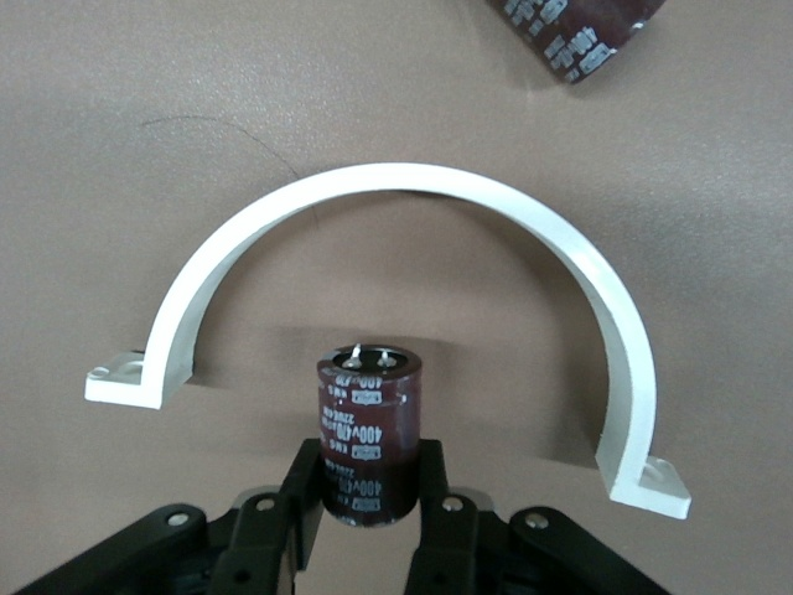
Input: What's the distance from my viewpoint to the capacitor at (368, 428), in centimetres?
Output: Roughly 12.7 centimetres from the viewpoint.
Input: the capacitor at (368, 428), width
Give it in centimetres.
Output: Close to 2.8 centimetres.
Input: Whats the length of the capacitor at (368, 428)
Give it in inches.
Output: Maybe 2.0 inches.
